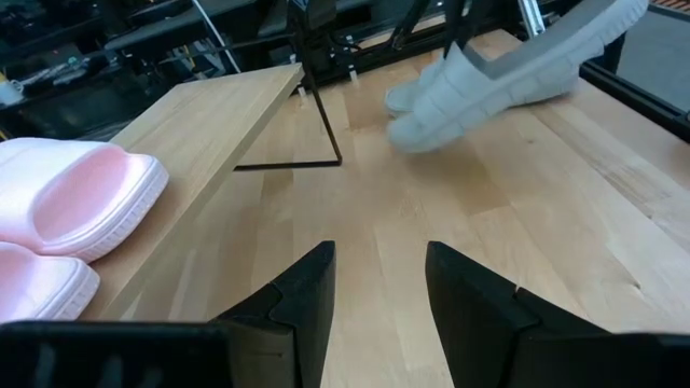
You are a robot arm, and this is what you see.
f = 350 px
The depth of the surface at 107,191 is 9in.
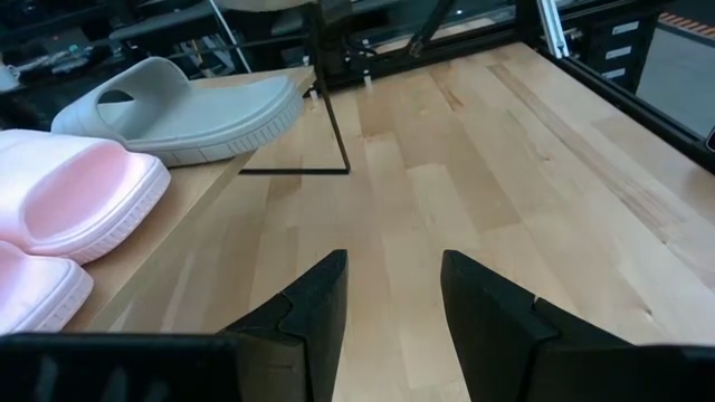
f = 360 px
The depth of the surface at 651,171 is 14in.
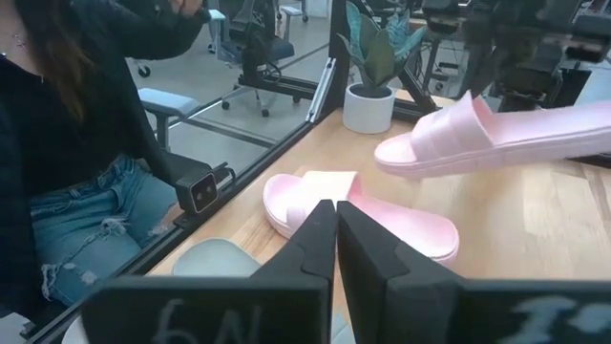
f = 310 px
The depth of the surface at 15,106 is 20in.
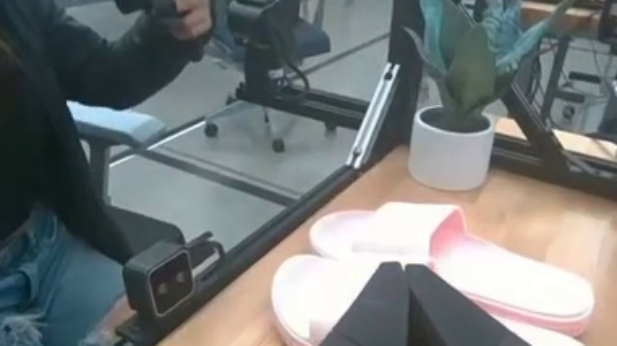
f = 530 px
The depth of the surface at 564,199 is 24in.
